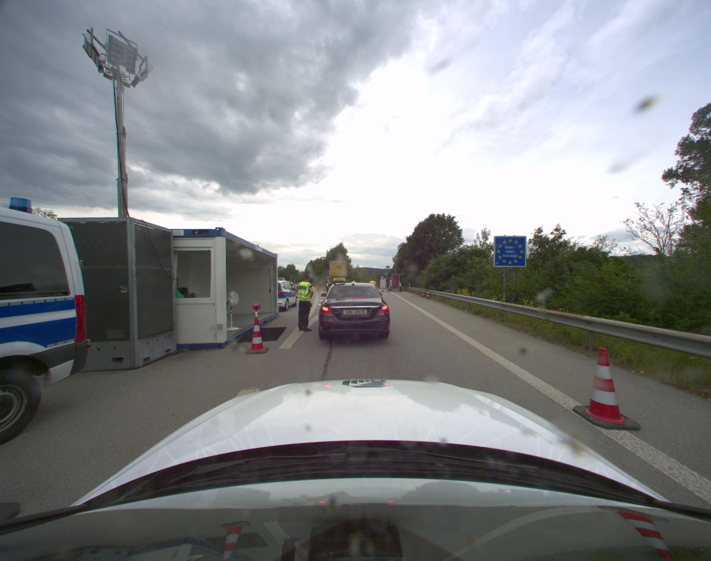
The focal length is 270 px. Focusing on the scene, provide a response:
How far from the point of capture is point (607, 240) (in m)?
13.0

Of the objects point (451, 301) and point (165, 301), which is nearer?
point (165, 301)

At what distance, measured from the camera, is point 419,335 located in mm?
7329

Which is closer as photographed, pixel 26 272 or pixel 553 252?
pixel 26 272

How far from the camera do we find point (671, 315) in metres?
6.42

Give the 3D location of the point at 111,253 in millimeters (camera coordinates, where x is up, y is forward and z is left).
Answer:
(446, 4774, 4472)

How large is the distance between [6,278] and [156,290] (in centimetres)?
298

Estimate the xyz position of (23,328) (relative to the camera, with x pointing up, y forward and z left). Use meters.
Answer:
(-0.49, 2.70, 3.42)

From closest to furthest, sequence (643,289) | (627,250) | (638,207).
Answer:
(643,289) → (638,207) → (627,250)

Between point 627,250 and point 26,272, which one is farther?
point 627,250

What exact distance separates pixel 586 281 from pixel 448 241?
109 ft

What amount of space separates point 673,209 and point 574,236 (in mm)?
6615

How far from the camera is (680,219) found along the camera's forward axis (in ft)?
25.8

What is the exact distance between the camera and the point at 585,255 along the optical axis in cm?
1132

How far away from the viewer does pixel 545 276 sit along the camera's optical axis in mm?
12251

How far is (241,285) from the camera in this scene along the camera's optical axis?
39.4 feet

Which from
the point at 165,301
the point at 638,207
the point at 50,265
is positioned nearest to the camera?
the point at 50,265

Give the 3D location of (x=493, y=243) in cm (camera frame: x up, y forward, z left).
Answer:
(170, 1299, -651)

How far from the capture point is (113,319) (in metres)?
4.76

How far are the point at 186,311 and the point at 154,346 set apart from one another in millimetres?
1124

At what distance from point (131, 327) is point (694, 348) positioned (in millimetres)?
8923

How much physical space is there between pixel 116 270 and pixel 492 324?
10019 millimetres

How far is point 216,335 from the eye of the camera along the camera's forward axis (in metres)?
6.20
